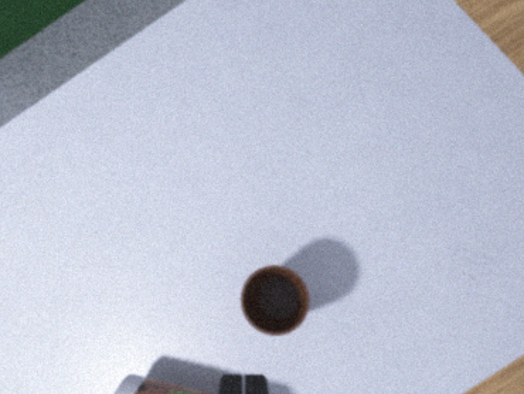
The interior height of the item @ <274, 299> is 5.8 centimetres.
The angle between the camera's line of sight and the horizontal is 77 deg.
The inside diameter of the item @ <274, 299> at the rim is 4.5 centimetres.
